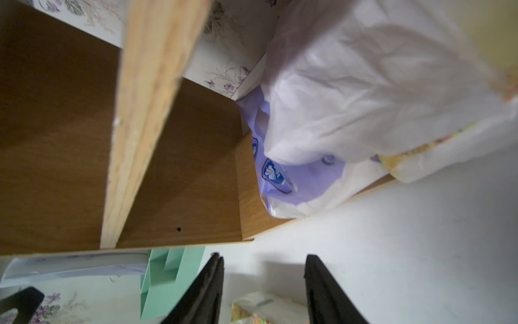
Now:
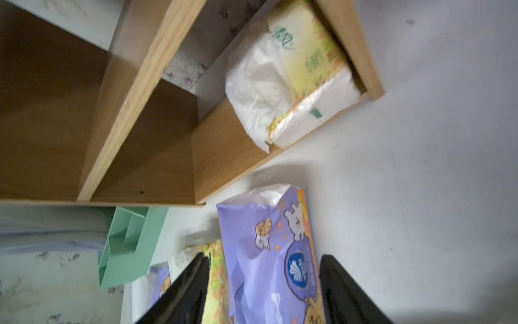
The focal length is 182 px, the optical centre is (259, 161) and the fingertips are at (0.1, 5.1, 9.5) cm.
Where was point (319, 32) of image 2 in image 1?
out of view
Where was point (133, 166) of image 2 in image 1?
[169, 195]
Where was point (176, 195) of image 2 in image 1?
[219, 230]
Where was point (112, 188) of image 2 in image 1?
[143, 227]
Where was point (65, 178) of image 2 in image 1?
[89, 218]
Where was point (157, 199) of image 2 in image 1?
[197, 237]
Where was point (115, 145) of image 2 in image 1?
[125, 194]
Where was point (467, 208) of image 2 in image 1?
out of view
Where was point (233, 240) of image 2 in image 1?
out of view
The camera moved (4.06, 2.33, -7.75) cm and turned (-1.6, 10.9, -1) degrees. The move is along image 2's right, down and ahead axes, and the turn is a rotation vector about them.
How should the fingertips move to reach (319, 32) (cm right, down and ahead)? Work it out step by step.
In image 1: out of view, so can't triangulate
Depth ≈ 14.7 cm
Right of the camera ≈ 4.8 cm
Down from the camera ≈ -9.7 cm
Offset = (right, down, depth) - fingertips = (4.8, -9.7, 14.7) - (0.1, 5.1, 9.5) = (4.7, -14.8, 5.2) cm
If I closed now, would that point be between the fingertips? no
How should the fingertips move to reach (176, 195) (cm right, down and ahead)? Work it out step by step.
In image 1: (219, 230)
Lens distortion: small
Without the rotation = (219, 230) rotated by (1.6, -10.9, 1) degrees = (180, 227)
Parallax in y = 227 - 195 = 32 px
Pixels from centre = 227 - 161 = 66 px
Depth = (focal length · move down - pixels from centre · move ahead) / parallax = (182 · 2.33 - 66 · (-7.75)) / 32 = (424.06 - (-511.5)) / 32 = 935.56 / 32 = 29.2 cm
Right of the camera ≈ -13.4 cm
Down from the camera ≈ 5.1 cm
Offset = (right, down, depth) - fingertips = (-13.4, 5.1, 29.2) - (0.1, 5.1, 9.5) = (-13.5, 0.0, 19.7) cm
If I closed now, would that point be between the fingertips? no
